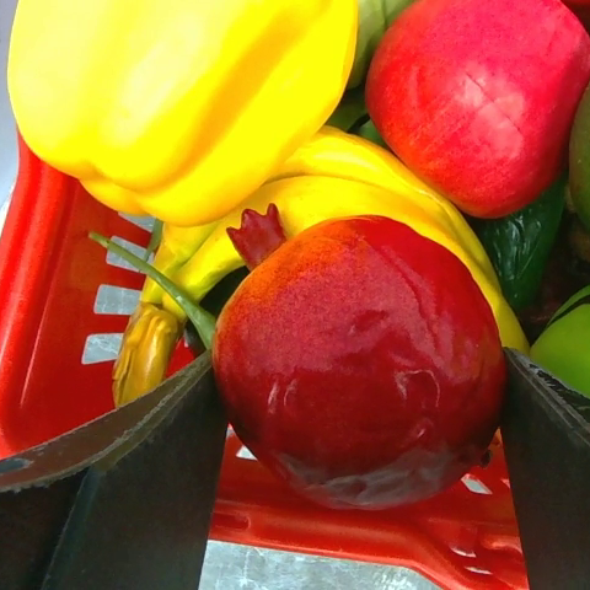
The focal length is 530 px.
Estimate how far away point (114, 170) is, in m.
0.114
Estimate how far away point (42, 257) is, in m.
0.137
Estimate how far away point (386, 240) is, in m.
0.117
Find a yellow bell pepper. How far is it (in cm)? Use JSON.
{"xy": [172, 92], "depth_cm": 10.9}
